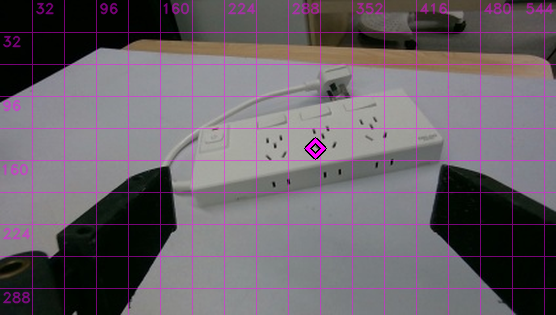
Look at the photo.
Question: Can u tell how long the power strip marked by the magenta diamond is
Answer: ~212 mm

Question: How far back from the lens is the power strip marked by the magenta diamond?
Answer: ~247 mm

